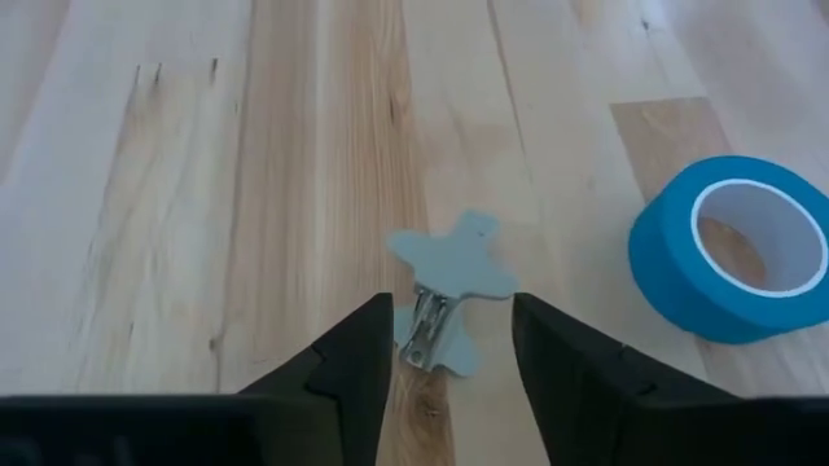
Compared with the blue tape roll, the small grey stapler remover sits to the left in the photo.
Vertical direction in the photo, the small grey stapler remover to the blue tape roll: up.
